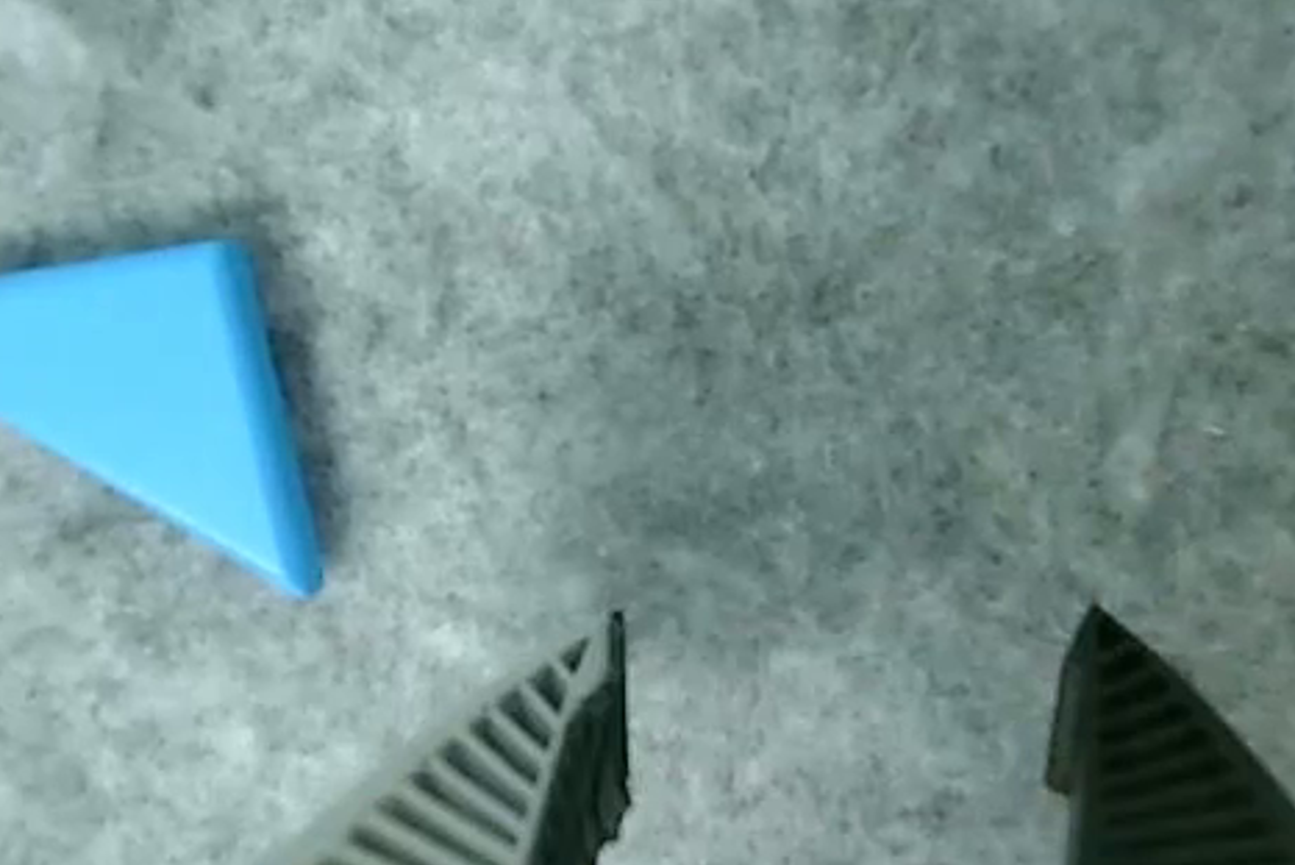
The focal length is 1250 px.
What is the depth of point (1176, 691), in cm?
10.8
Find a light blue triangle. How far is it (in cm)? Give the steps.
Position in the image: (143, 390)
Opposite edges: (88, 471), (223, 241)
Size in pixels = √((223 - 88)² + (471 - 241)²) = 267 px
Real size ≈ 2.4 cm
Distance from the camera = focal length × real size / size in pixels = 1250 × 2.4 / 267 = 11.2 cm
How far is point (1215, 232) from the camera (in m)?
0.116
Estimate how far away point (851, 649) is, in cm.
12.5
